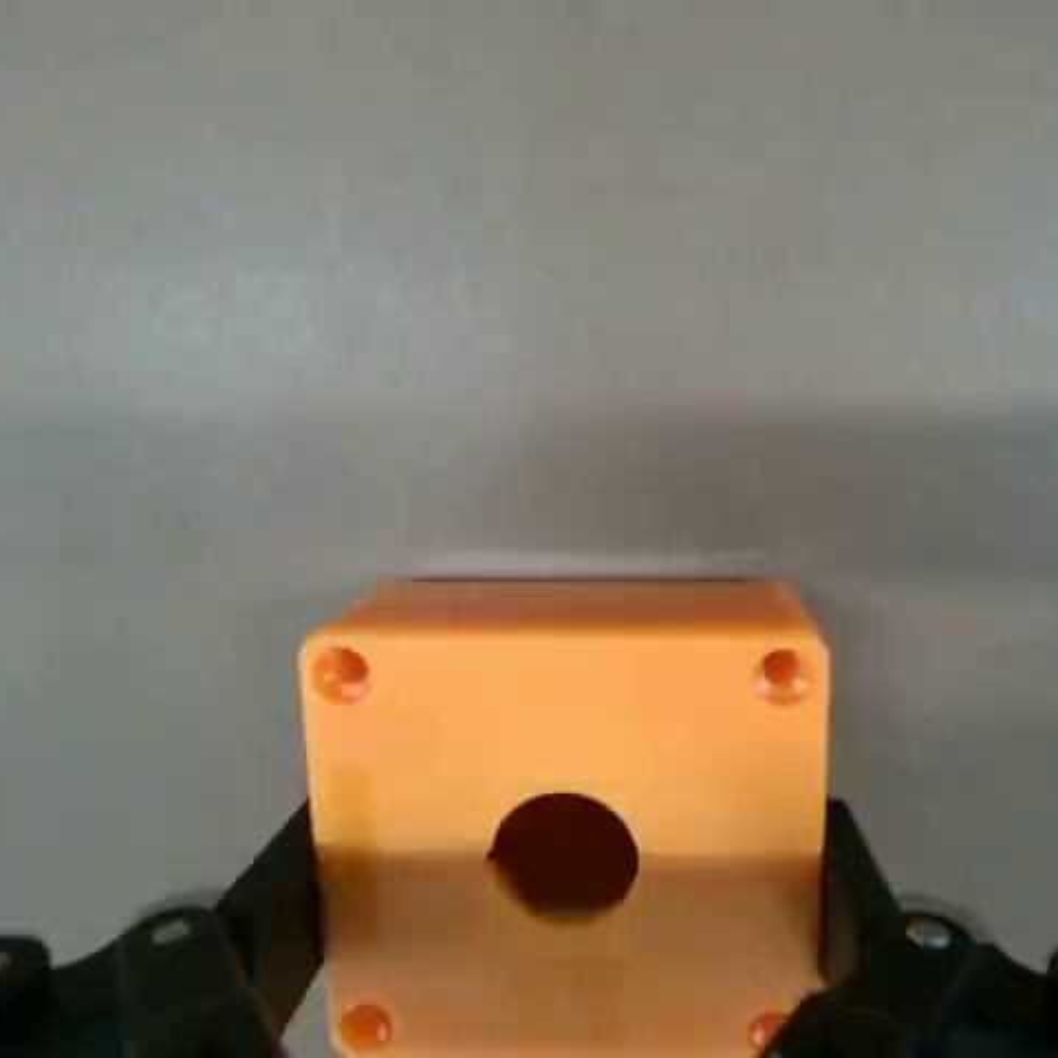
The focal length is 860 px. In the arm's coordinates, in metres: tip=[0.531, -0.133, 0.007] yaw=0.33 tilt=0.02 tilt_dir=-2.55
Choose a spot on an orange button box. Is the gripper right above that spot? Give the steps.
Orange button box: at (565, 728)
Going straight down, the gripper lands at: (582, 818)
Gap right in the image ≈ 0.000 m
Gap up in the image ≈ 0.028 m
Image right, in the arm's axes = (cos(yaw), sin(yaw)) = (cos(0.33), sin(0.33)) = (0.946, 0.324)
Image up, in the arm's axes = (-sin(yaw), cos(yaw)) = (-0.324, 0.946)
Move = gap right × image right + gap up × image up = 0.000 × (0.946, 0.324) + 0.028 × (-0.324, 0.946) = (-0.009, 0.026) m
Goal = tip + move = (0.531, -0.133) + (-0.009, 0.026) = (0.522, -0.107) m
Distance to move = √((-0.009)² + 0.026²) = 0.028 m
Lined up (within 0.02 m)? 0.028 ≥ 0.02, so no
